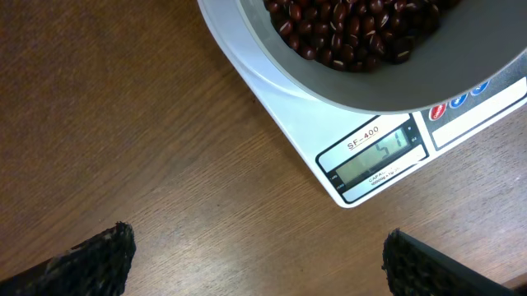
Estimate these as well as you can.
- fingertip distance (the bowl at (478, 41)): 12 centimeters
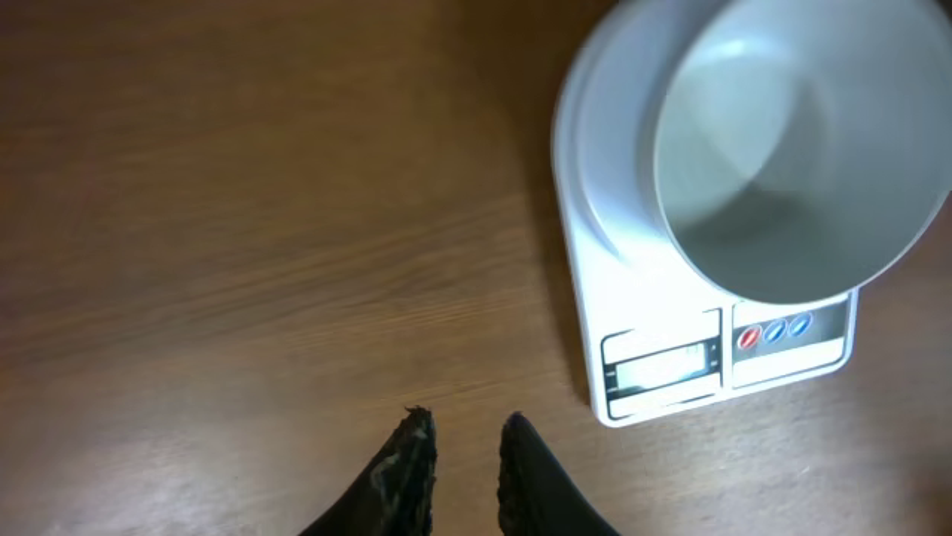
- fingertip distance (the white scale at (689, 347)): 20 centimeters
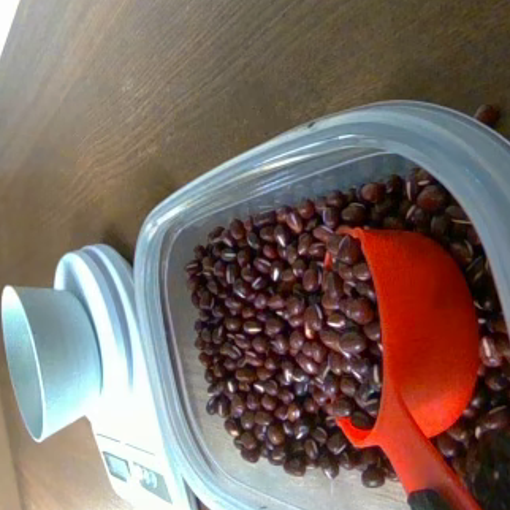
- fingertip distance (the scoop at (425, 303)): 6 centimeters
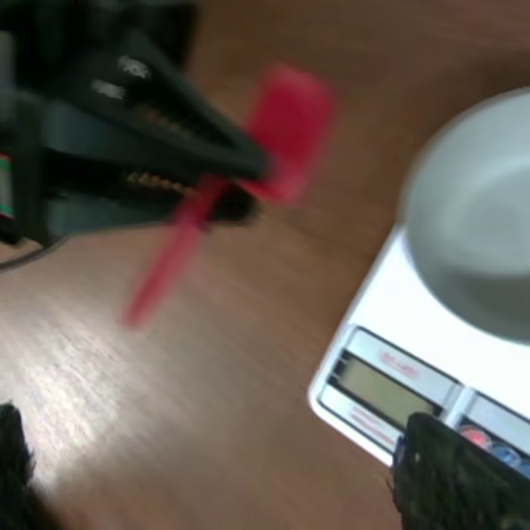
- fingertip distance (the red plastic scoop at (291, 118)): 14 centimeters
